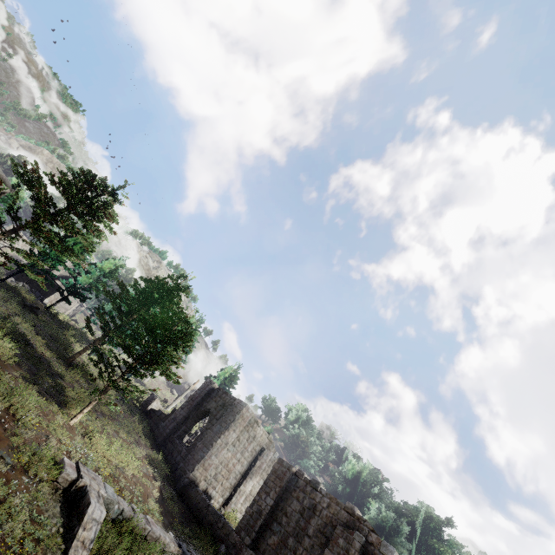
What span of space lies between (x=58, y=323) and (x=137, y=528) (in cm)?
2853

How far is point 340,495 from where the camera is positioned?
49.2 m

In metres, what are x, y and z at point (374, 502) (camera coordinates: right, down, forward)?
(17.21, 40.07, 49.41)

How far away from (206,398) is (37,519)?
17.0m

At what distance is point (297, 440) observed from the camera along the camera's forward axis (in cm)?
6731

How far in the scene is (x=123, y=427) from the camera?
1845cm

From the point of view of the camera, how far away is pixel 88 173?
56.1 feet

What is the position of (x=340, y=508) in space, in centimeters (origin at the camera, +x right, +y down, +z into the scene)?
(324, 1192, 1431)

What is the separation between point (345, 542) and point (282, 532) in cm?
361

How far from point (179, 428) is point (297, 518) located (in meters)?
12.0

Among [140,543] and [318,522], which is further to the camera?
[318,522]

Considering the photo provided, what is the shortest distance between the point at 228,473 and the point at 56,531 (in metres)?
15.7

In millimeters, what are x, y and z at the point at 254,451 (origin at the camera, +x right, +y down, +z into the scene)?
(-1915, 14489, 23125)

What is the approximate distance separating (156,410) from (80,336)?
16.4 meters

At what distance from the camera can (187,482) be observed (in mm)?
18594

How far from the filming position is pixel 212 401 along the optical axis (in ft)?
77.8

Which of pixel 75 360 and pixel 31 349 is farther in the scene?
pixel 75 360

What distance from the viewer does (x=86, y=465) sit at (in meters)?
11.9

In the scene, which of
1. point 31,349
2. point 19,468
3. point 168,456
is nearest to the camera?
point 19,468

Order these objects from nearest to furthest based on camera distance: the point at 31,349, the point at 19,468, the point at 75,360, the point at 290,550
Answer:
the point at 19,468
the point at 290,550
the point at 31,349
the point at 75,360

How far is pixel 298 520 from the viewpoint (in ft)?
48.2

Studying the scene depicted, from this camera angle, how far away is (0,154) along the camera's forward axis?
73.8 meters
